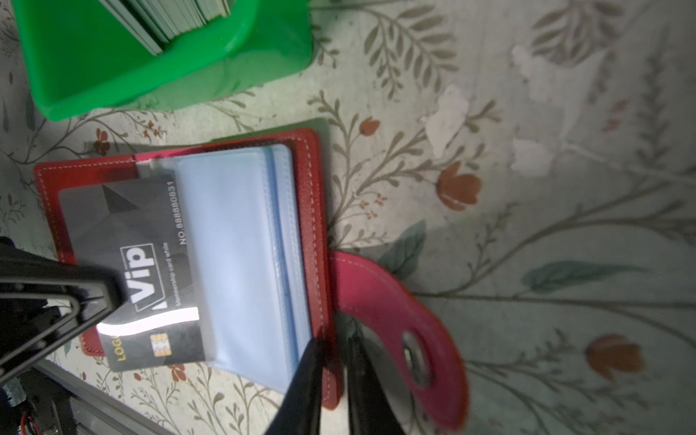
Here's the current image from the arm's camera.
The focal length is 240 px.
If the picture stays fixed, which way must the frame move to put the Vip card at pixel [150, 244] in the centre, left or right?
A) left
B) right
A
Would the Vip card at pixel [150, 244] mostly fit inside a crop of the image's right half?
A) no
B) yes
A
